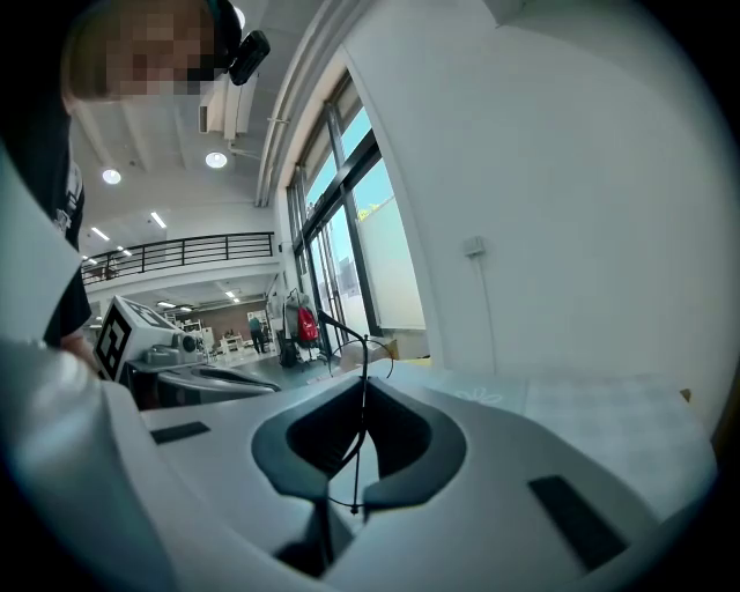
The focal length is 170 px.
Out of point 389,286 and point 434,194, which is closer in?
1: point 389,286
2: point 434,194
2
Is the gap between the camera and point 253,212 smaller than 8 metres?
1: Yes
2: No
1
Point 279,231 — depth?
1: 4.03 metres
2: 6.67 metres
1
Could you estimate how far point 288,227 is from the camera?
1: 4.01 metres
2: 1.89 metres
1
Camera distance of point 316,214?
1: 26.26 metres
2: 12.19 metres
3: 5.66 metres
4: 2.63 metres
4
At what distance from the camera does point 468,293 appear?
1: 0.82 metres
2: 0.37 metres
1
